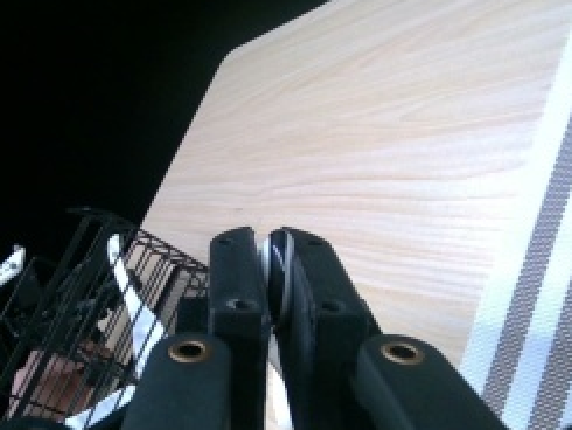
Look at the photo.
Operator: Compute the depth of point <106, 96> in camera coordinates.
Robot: 121.2 cm.
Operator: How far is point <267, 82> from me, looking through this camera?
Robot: 59.9 cm.
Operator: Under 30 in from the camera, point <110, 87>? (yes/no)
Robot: No.
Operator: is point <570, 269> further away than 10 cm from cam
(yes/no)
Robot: Yes.
